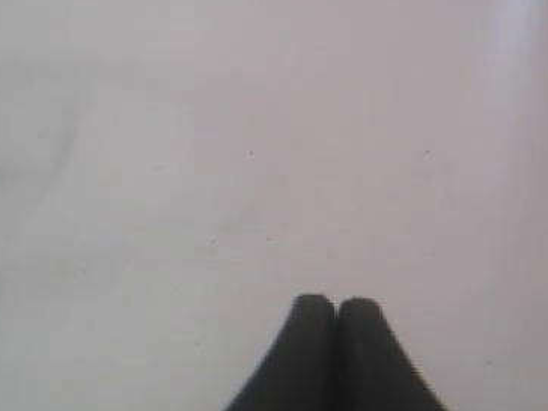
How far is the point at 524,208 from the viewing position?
391 millimetres

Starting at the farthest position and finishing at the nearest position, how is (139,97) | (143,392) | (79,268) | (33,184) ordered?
(139,97) > (33,184) > (79,268) > (143,392)

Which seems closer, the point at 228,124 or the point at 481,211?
the point at 481,211

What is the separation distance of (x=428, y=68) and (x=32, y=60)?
0.281 metres

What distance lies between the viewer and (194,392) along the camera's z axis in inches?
12.37

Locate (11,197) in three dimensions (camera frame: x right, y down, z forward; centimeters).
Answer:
(-14.2, -0.5, 42.1)

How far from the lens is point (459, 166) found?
1.388ft

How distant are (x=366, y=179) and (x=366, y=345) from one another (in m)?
0.329

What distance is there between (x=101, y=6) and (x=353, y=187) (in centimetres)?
30.8

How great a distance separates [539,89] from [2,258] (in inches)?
13.54

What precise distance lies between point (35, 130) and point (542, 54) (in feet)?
1.151

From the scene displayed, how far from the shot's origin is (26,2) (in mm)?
620

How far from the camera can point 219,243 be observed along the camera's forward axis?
1.258 feet

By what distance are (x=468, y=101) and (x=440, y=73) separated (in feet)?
0.135

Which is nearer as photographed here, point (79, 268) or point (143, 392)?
point (143, 392)

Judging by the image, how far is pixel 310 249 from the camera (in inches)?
14.79

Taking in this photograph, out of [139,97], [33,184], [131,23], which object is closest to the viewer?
[33,184]

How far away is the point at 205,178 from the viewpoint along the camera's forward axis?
1.398 feet

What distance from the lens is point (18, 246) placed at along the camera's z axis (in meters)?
0.391

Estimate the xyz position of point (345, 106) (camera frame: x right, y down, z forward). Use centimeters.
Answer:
(4.6, -6.5, 47.8)

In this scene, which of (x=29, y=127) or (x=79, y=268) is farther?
(x=29, y=127)

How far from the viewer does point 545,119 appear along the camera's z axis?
0.456 m

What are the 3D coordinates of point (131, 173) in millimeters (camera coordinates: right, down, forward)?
(-81, -18, 433)
